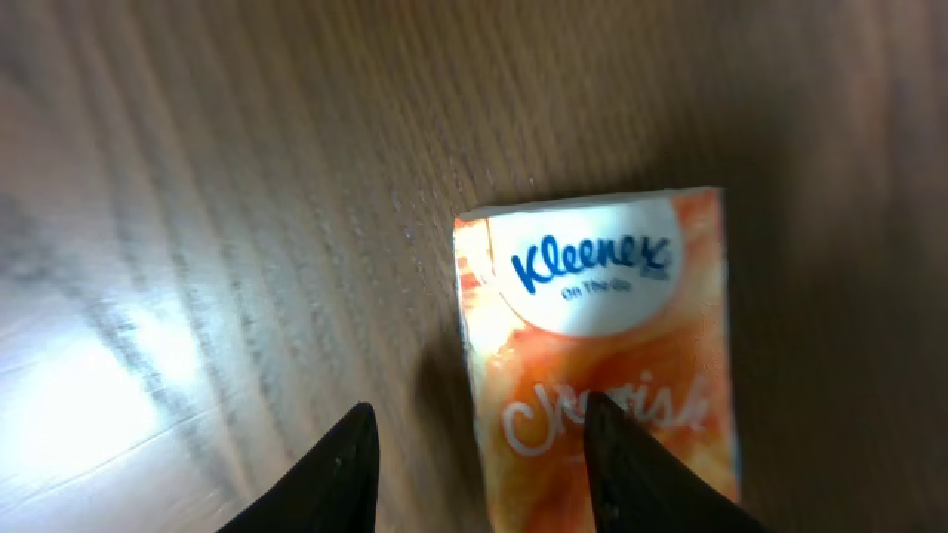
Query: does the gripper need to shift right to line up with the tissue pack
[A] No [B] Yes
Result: B
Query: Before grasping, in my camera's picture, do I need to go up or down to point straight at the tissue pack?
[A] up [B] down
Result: A
